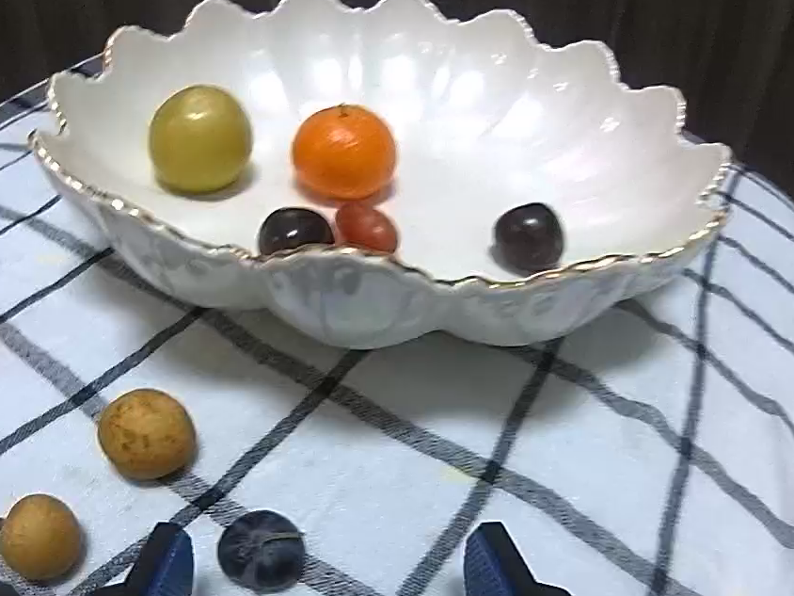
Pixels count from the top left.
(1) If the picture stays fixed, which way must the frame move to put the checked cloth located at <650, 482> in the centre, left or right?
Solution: right
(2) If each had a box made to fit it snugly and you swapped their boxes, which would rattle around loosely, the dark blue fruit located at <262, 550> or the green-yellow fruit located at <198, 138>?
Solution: the dark blue fruit
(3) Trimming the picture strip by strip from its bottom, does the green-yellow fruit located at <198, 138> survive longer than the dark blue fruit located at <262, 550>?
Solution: yes
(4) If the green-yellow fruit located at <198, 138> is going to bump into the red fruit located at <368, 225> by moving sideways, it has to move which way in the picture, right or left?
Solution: right
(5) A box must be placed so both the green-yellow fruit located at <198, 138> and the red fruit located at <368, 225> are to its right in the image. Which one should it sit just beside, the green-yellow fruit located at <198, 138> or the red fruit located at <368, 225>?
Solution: the green-yellow fruit
